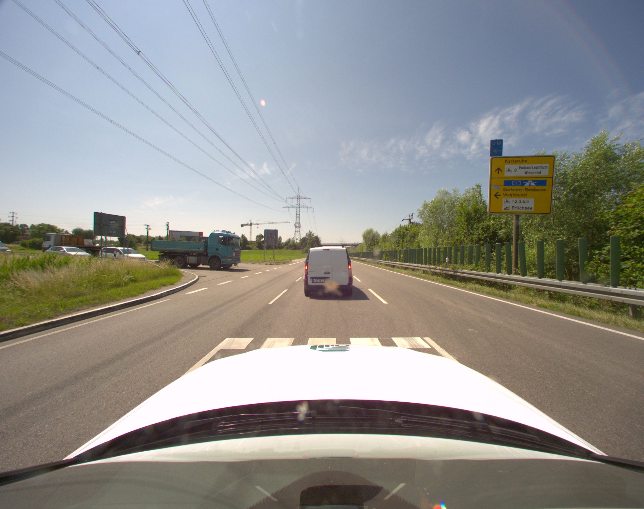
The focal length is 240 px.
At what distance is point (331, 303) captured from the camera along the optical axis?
7.55 metres

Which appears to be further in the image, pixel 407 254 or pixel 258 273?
pixel 407 254

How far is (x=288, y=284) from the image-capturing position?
11919 mm

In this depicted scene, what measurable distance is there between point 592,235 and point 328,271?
1168 cm

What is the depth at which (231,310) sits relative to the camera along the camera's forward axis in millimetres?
6434

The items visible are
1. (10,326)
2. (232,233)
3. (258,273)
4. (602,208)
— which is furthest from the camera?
(232,233)

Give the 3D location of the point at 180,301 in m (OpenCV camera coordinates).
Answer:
(-4.94, 1.60, 8.12)

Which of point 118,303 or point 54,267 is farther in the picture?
point 54,267

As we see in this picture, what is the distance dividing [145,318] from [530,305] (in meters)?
10.3

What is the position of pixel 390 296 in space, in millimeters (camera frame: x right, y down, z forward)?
(2233, 1500, 8398)

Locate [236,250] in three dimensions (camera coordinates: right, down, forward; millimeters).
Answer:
(-8258, -253, 22159)

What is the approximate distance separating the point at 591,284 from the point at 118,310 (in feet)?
41.0

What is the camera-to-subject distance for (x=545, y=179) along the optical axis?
10332 mm

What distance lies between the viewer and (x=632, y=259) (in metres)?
8.20

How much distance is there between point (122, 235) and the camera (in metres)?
18.3

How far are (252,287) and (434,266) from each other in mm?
10162

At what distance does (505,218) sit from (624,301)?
8963 mm

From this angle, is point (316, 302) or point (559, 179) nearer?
point (316, 302)

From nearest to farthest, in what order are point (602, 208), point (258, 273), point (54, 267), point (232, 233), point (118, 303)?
1. point (118, 303)
2. point (54, 267)
3. point (602, 208)
4. point (258, 273)
5. point (232, 233)

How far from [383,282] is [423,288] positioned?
2356mm

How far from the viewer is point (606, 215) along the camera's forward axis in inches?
329

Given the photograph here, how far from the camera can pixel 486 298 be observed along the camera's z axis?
7.98 meters

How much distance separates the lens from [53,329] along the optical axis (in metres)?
5.06
